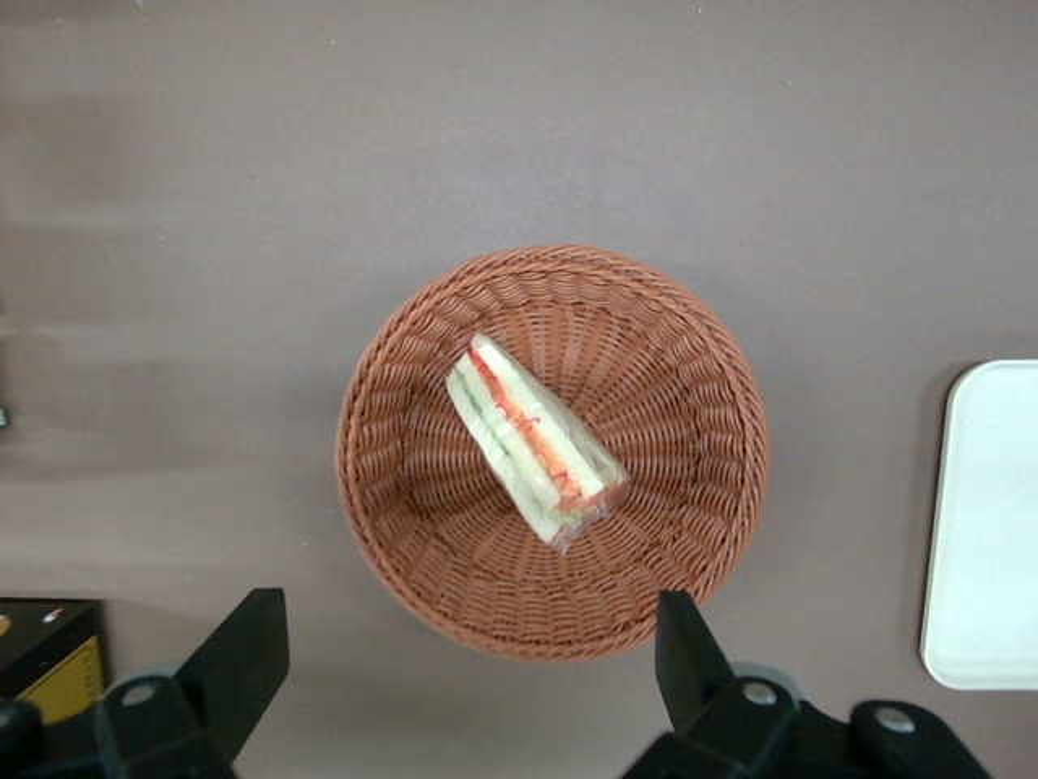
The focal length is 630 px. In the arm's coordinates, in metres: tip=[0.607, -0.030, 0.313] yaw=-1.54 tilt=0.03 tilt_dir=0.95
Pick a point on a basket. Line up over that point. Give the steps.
Basket: pixel (636, 356)
Going straight down, the gripper lands at: (511, 429)
Gap right in the picture ≈ 0.088 m
Gap up in the picture ≈ 0.038 m
Picture right, in the arm's axes = (cos(yaw), sin(yaw)) = (cos(-1.54), sin(-1.54)) = (0.031, -1.000)
Picture up, in the arm's axes = (-sin(yaw), cos(yaw)) = (1.000, 0.031)
Move = gap right · picture right + gap up · picture up = 0.088 · (0.031, -1.000) + 0.038 · (1.000, 0.031) = (0.041, -0.087) m
Target = tip + move = (0.607, -0.030) + (0.041, -0.087) = (0.648, -0.117) m
Length of the move = √(0.041² + (-0.087)²) = 0.096 m
Lined up already (within 0.02 m)? 0.096 ≥ 0.02, so no
